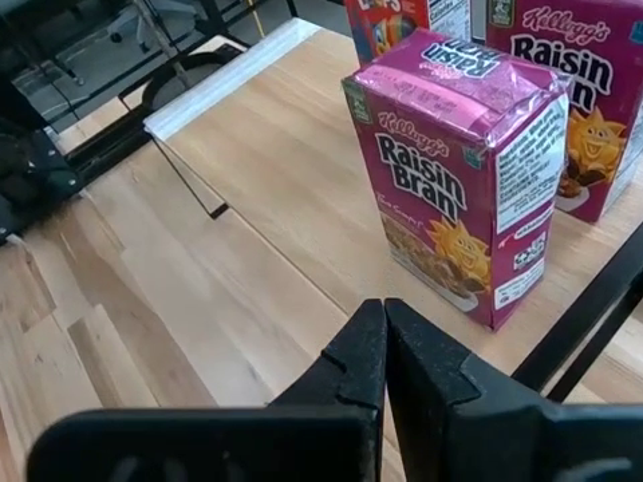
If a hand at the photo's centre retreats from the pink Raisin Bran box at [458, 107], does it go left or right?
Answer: left
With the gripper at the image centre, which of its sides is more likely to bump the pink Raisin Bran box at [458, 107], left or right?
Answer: right
